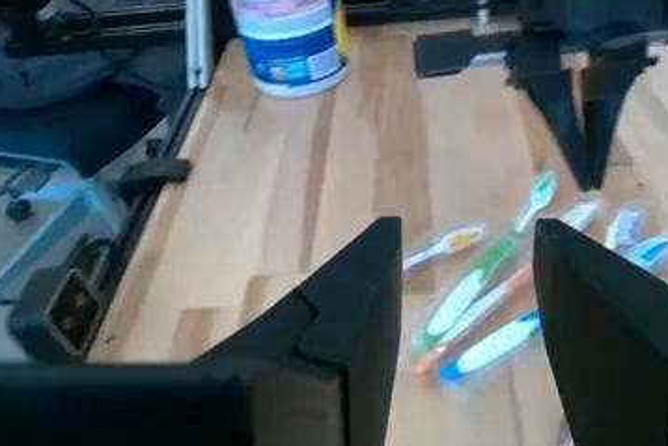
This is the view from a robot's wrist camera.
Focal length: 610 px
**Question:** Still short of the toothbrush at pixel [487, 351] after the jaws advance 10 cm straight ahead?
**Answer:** Yes.

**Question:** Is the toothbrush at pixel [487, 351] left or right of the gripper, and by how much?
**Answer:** Right 3.6 cm.

